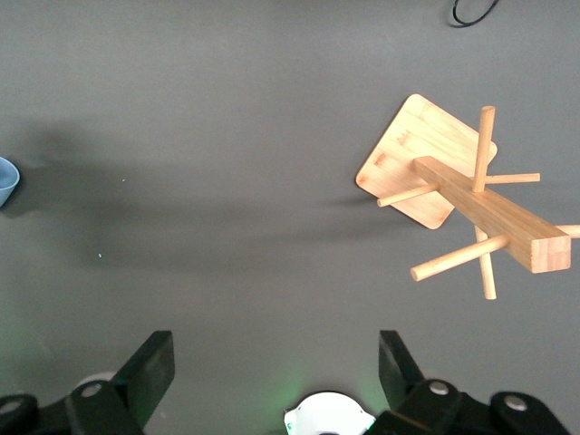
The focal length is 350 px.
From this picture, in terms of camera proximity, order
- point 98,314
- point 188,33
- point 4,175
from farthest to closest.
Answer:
point 98,314 > point 4,175 > point 188,33

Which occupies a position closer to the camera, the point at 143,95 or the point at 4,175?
the point at 143,95

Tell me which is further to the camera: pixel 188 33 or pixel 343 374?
pixel 343 374

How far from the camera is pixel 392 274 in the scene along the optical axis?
61.4 centimetres

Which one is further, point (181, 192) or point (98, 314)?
point (98, 314)

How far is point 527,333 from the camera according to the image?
63.0 centimetres

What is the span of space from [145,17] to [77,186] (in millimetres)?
304

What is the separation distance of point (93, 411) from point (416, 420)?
85 millimetres

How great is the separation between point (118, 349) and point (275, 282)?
371 mm

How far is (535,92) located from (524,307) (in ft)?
1.19

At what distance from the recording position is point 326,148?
1.823 feet

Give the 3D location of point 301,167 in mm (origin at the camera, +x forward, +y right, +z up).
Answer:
(569, 14, 84)

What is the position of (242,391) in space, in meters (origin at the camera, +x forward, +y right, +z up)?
(0.724, -0.104, -0.357)

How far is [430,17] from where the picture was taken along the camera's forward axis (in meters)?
0.49

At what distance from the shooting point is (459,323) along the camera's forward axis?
2.082ft

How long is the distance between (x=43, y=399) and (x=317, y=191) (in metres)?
0.77

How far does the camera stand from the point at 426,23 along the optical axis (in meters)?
0.49

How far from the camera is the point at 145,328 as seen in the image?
693 millimetres

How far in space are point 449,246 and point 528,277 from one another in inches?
5.95

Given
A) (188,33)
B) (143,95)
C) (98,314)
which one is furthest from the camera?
(98,314)

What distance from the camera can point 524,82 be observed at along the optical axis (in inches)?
19.85

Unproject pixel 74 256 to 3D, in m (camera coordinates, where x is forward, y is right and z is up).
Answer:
(0.655, -0.410, -0.070)

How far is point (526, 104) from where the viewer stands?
51.3 centimetres
